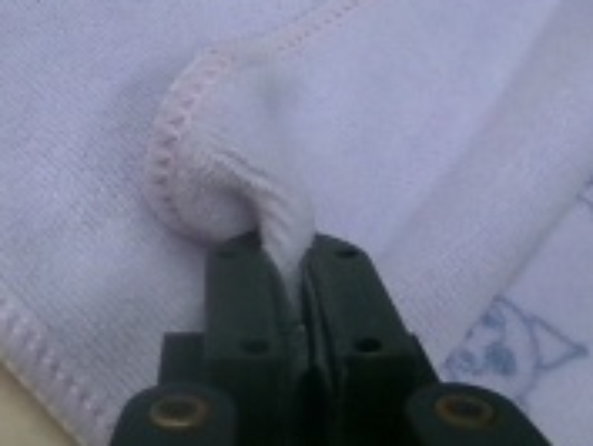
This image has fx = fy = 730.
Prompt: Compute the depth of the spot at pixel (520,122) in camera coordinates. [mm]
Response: about 174 mm

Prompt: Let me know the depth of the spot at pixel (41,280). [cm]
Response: about 9.3 cm

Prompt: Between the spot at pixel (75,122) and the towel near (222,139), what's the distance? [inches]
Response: about 0.9 in

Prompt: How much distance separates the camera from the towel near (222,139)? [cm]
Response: about 11.1 cm

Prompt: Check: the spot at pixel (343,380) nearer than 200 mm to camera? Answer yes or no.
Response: yes

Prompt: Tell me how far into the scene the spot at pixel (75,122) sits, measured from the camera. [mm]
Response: about 113 mm

